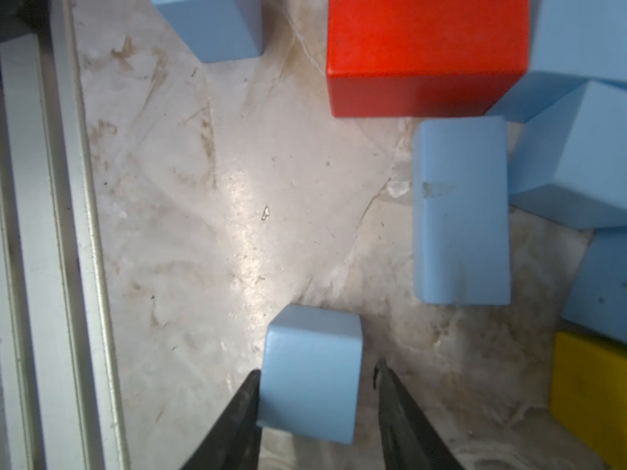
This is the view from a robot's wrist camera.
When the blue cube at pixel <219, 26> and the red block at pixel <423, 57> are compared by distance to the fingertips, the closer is the red block.
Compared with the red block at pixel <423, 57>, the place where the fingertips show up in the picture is lower.
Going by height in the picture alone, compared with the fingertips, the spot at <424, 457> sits lower.
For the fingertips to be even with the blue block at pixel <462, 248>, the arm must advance 0.6 inches.
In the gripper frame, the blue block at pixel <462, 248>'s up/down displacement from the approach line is 1.7 inches up.
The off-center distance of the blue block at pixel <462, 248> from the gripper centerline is 1.8 inches to the right.
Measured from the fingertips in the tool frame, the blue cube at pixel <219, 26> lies 1.6 inches to the left, 4.3 inches up and 2.3 inches forward.
